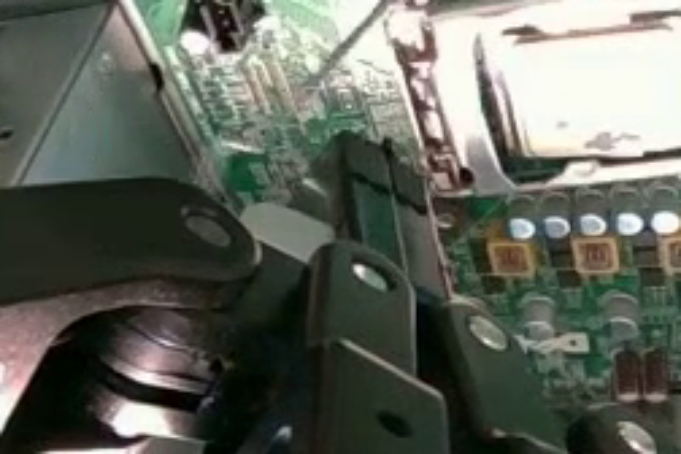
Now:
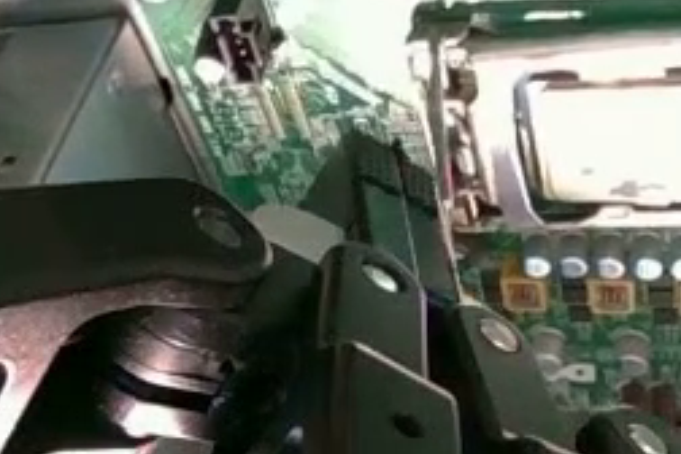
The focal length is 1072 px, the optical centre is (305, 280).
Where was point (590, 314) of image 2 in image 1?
[578, 278]
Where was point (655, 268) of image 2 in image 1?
[635, 223]
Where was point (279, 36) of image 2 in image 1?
[261, 9]
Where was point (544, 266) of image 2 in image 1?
[529, 227]
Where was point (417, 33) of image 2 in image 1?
out of view
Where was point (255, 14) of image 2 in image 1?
out of view
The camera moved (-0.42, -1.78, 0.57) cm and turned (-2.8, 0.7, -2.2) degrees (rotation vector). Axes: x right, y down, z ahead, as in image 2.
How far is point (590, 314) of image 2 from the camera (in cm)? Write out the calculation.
In image 1: (578, 278)
Lens distortion: small
Without the rotation = (578, 278) rotated by (2.8, -0.7, 2.2) degrees = (565, 236)
Disparity in y = 236 - 314 = -78 px
Pixels from centre = 236 - 280 = -44 px
Depth = (focal length * move down - pixels from centre * move ahead) / disparity = (1072 * (-1.78) - (-44) * 0.57) / (-78) = (-1908.16 - (-25.08)) / (-78) = -1883.08 / (-78) = 24.1 cm
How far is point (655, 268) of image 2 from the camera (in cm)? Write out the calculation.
In image 1: (635, 223)
Lens distortion: small
Without the rotation = (635, 223) rotated by (2.8, -0.7, 2.2) degrees = (625, 183)
Disparity in y = 183 - 268 = -85 px
Pixels from centre = 183 - 280 = -97 px
Depth = (focal length * move down - pixels from centre * move ahead) / disparity = (1072 * (-1.78) - (-97) * 0.57) / (-85) = (-1908.16 - (-55.29)) / (-85) = -1852.87 / (-85) = 21.8 cm
